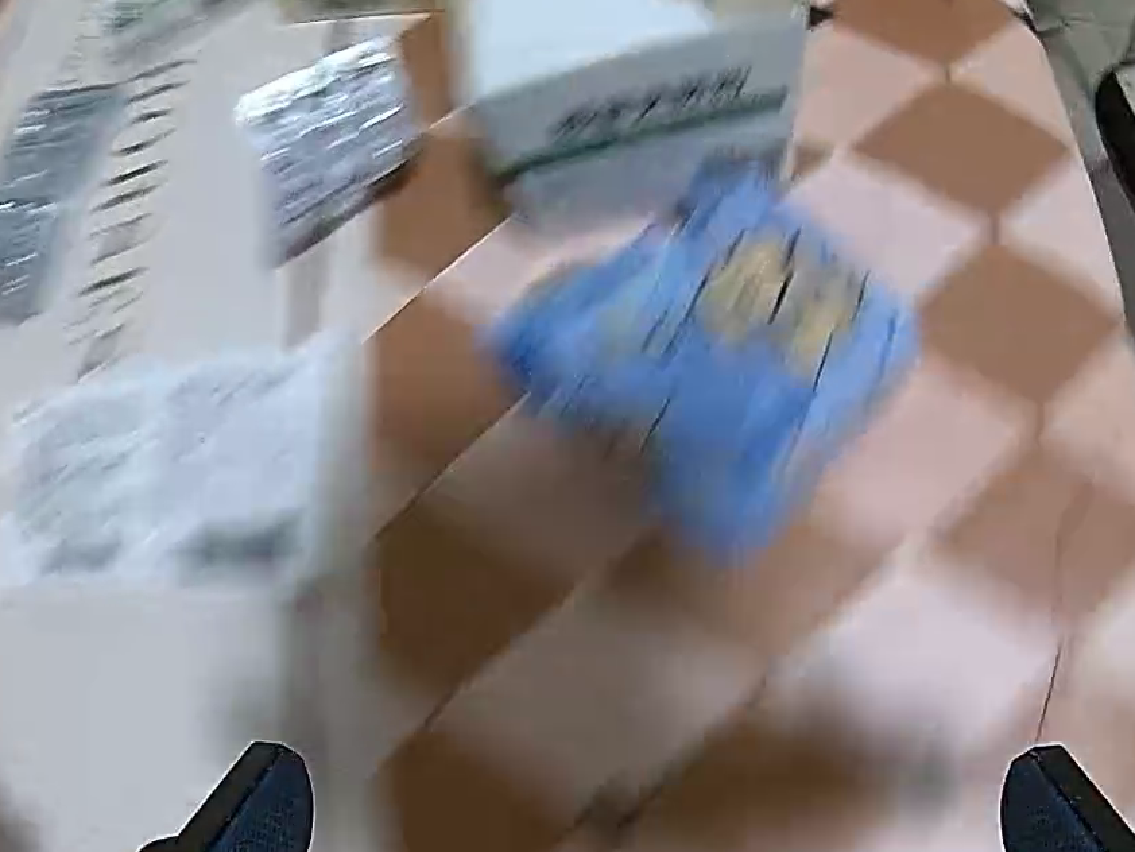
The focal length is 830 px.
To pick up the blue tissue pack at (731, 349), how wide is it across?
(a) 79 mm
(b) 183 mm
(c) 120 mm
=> (a)
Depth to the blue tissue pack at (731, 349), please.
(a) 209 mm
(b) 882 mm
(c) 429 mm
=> (a)
